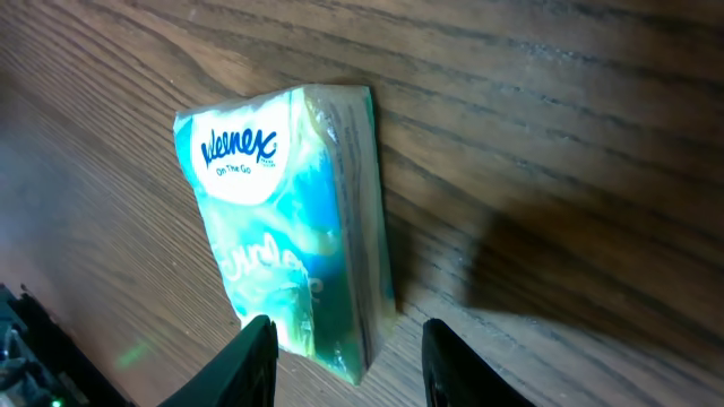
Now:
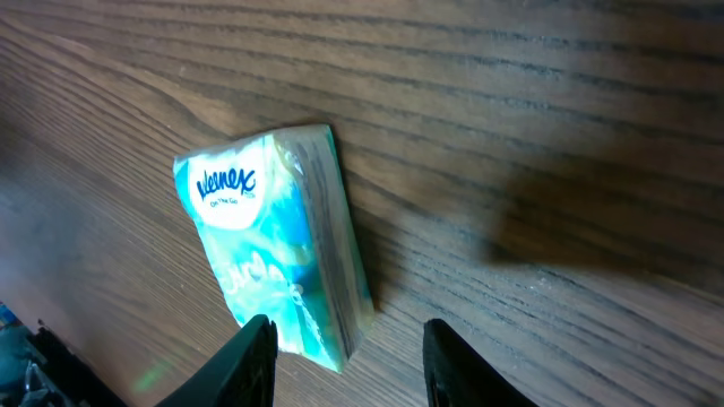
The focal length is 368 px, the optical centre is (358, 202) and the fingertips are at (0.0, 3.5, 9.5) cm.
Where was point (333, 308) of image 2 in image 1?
[356, 310]
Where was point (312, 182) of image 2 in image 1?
[346, 154]
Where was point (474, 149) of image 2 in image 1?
[557, 128]
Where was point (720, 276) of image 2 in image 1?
out of view
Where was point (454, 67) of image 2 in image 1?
[545, 17]
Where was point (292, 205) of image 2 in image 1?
[320, 179]
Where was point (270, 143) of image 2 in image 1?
[300, 98]
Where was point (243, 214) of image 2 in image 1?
[257, 186]
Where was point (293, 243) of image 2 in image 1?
[317, 227]
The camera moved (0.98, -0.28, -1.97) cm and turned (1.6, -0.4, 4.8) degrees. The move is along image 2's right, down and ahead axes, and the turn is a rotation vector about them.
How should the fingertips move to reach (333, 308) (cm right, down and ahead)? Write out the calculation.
In image 1: (356, 310)
Lens distortion: small
With the camera's turn undone = (356, 310) rotated by (-1.6, 0.4, -4.8) degrees = (368, 321)
Disparity in x = 368 - 333 = 35 px
Pixels from centre = 368 - 358 = 10 px
Depth = (focal length * move right - pixels from centre * move ahead) / disparity = (368 * 0.98 - 10 * (-1.97)) / 35 = (360.64 - (-19.7)) / 35 = 380.34 / 35 = 10.9 cm
Right of the camera = (x - centre x) * depth / focal length = (333 - 358) * 10.9 / 368 = -0.7 cm
Down from the camera = (y - centre y) * depth / focal length = (308 - 202) * 10.9 / 368 = 3.1 cm
From the fingertips = (right, down, depth) - fingertips = (-0.7, 3.1, 10.9) - (0.0, 3.5, 9.5) = (-0.7, -0.4, 1.4) cm
Between the fingers? maybe
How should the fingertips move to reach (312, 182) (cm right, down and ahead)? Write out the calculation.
In image 1: (346, 154)
Lens distortion: small
With the camera's turn undone = (346, 154) rotated by (-1.6, 0.4, -4.8) degrees = (345, 165)
Disparity in x = 345 - 312 = 33 px
Pixels from centre = 345 - 358 = -13 px
Depth = (focal length * move right - pixels from centre * move ahead) / disparity = (368 * 0.98 - (-13) * (-1.97)) / 33 = (360.64 - 25.61) / 33 = 335.03 / 33 = 10.2 cm
Right of the camera = (x - centre x) * depth / focal length = (312 - 358) * 10.2 / 368 = -1.3 cm
Down from the camera = (y - centre y) * depth / focal length = (182 - 202) * 10.2 / 368 = -0.6 cm
From the fingertips = (right, down, depth) - fingertips = (-1.3, -0.6, 10.2) - (0.0, 3.5, 9.5) = (-1.3, -4.1, 0.7) cm
Between the fingers? no
